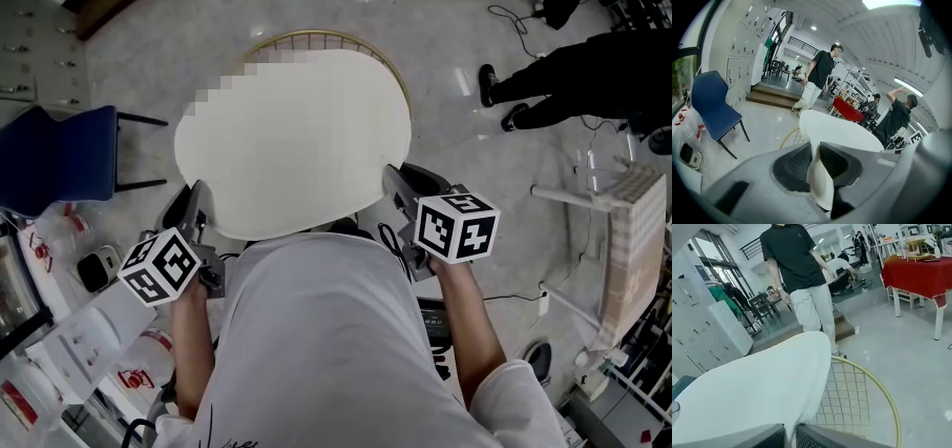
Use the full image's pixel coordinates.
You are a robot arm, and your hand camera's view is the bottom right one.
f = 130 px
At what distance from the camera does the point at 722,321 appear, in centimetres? 177 cm
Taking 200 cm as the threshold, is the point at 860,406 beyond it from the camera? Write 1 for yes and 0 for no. 0
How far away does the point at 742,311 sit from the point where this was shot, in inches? 106 in
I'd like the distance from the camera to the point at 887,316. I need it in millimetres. 1895 mm
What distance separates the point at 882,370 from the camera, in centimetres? 114 cm
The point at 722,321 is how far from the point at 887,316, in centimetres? 251 cm
